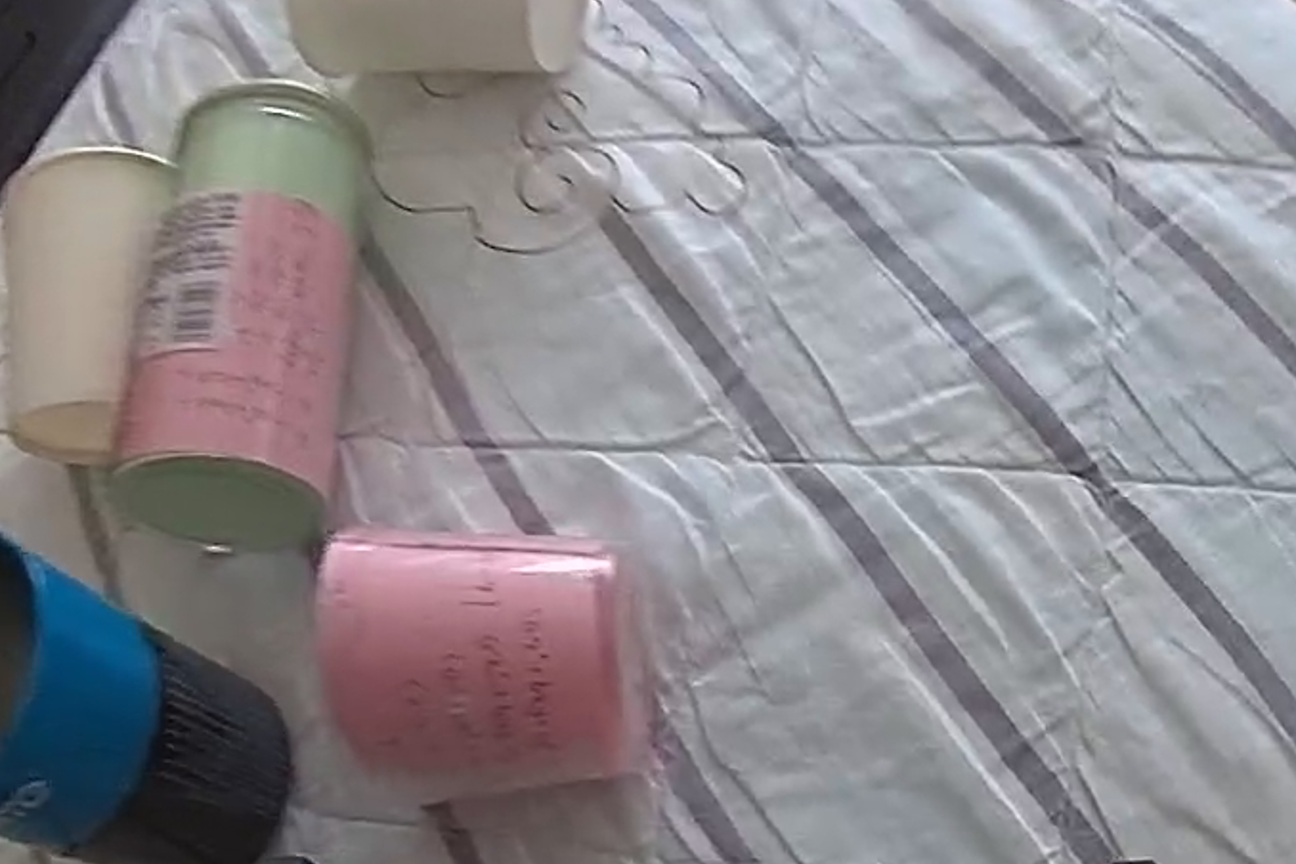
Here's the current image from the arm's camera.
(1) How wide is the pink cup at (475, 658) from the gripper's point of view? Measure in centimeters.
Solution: ~7.1 cm.
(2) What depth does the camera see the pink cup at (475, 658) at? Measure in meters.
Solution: ~0.253 m.
